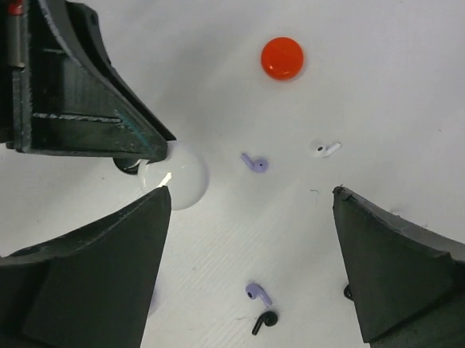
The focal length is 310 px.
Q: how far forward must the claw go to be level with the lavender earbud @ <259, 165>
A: Around 12.9 centimetres forward.
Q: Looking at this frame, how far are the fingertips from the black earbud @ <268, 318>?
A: I estimate 23.4 centimetres.
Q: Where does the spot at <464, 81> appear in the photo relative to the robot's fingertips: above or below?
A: In the photo, the spot at <464, 81> is above the robot's fingertips.
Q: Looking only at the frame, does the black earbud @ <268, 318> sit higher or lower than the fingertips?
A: In the frame, the black earbud @ <268, 318> appears lower than the fingertips.
